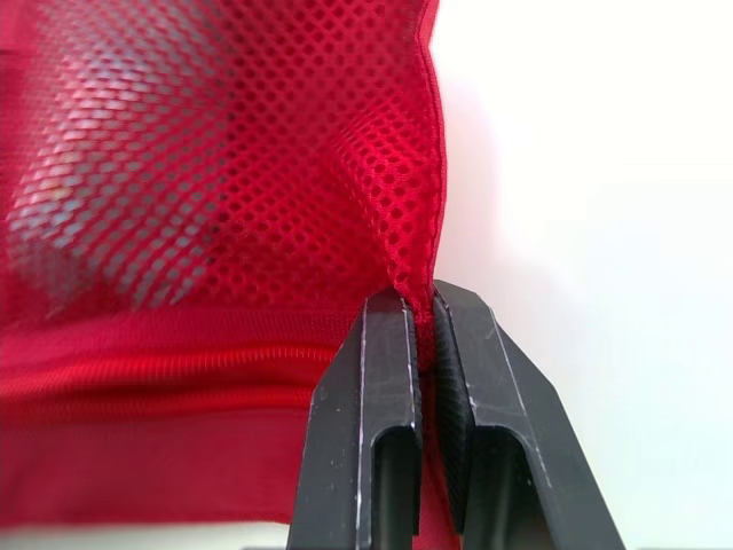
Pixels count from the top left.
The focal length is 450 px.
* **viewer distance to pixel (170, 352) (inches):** 4
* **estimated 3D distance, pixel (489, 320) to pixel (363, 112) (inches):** 3
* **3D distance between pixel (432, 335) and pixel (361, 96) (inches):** 3
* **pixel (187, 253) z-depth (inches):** 4
